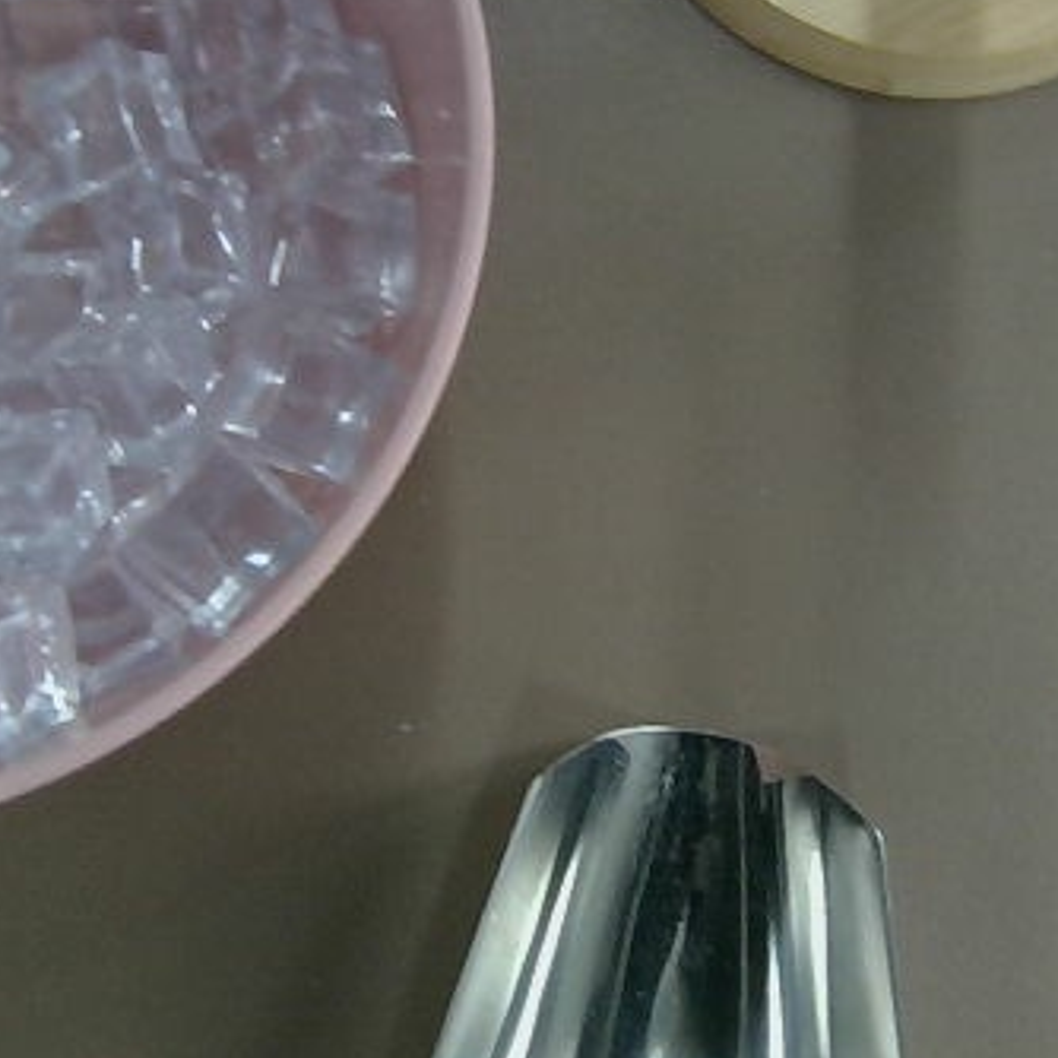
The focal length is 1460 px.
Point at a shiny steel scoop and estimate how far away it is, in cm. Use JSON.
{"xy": [638, 974], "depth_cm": 28.0}
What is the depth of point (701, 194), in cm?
32.4
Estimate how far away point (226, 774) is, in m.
0.30
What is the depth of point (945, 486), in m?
0.32
